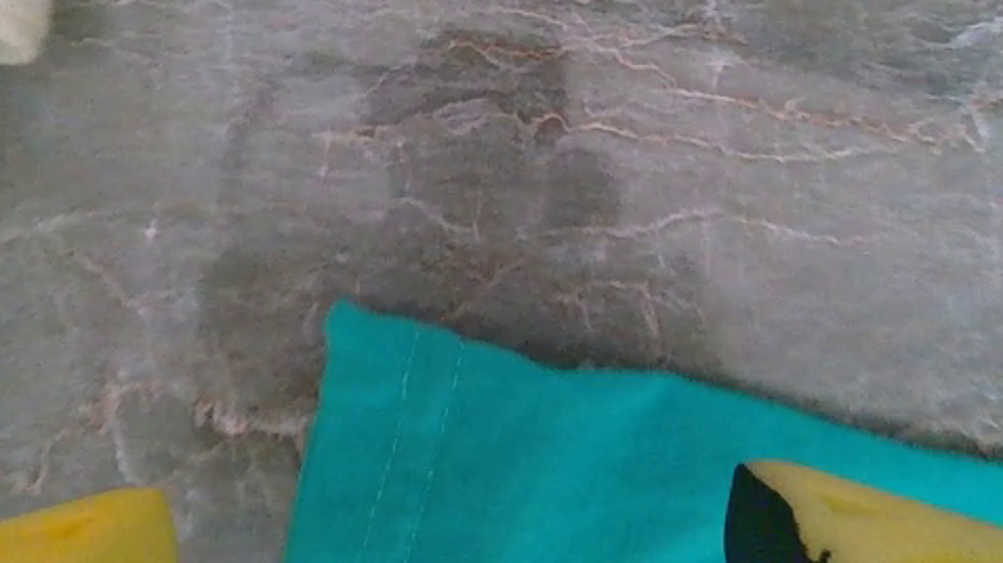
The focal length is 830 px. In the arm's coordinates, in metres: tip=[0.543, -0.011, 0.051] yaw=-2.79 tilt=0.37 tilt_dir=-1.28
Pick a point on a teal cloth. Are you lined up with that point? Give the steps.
Teal cloth: at (505, 538)
Spot straight below the gripper: (446, 424)
Offset right in the picture ~ 0.008 m
Offset up in the picture ~ -0.018 m
Picture right, in the arm's axes = (cos(yaw), sin(yaw)) = (cos(-2.79), sin(-2.79)) = (-0.939, -0.344)
Picture up, in the arm's axes = (-sin(yaw), cos(yaw)) = (0.344, -0.939)
Move = offset right * picture right + offset up * picture up = 0.008 * (-0.939, -0.344) + (-0.018) * (0.344, -0.939) = (-0.014, 0.014) m
New position = tip + move = (0.543, -0.011) + (-0.014, 0.014) = (0.529, 0.003) m
Length of the move = sqrt((-0.014)**2 + 0.014**2) = 0.01980 m
Lined up (within 0.02 m)? 0.01980 < 0.02, so yes
